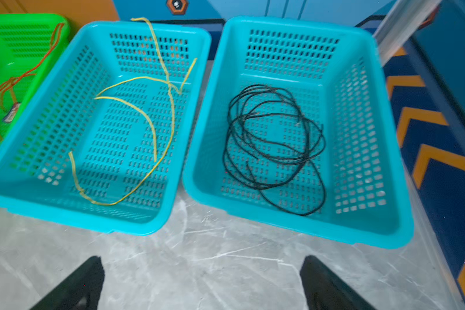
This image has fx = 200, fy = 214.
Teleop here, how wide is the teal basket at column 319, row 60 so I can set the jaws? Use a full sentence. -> The width of the teal basket at column 319, row 60 is 263mm.
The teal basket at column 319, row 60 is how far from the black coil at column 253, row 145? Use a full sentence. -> Measured in 3D, the distance from the black coil at column 253, row 145 to the teal basket at column 319, row 60 is 220mm.
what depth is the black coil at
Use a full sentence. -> Along the camera's viewing axis, the black coil is 372mm out.
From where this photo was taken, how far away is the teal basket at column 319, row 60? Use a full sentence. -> The distance between the lens and the teal basket at column 319, row 60 is 402mm.
